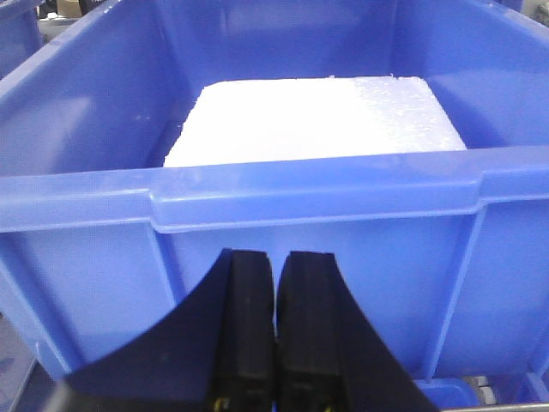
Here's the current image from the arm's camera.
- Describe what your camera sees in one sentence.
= A blue plastic bin holds a white block that looks like foam, with dark gripper fingers in front of it.
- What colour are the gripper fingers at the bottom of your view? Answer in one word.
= Black
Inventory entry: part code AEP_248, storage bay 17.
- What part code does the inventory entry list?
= AEP_248
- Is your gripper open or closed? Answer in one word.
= Closed
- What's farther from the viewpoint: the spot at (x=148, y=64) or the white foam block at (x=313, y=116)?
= spot at (x=148, y=64)
